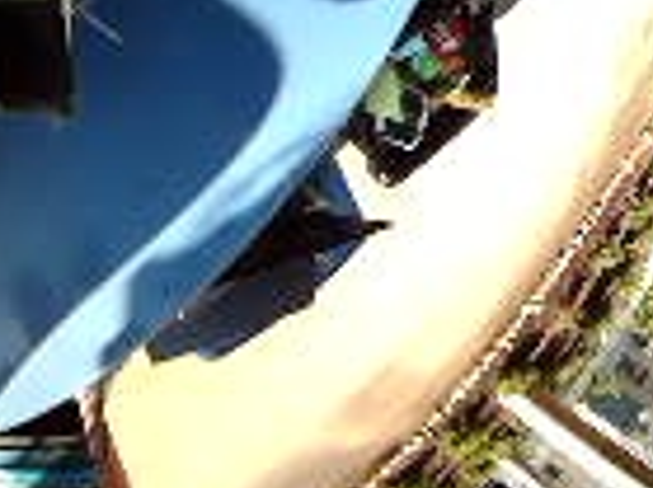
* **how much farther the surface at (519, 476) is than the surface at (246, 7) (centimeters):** 453.2
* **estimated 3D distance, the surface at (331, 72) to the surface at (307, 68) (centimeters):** 1.8
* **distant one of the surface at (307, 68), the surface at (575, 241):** surface at (575, 241)
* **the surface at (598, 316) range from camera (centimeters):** 495.4
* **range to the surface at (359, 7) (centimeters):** 18.9
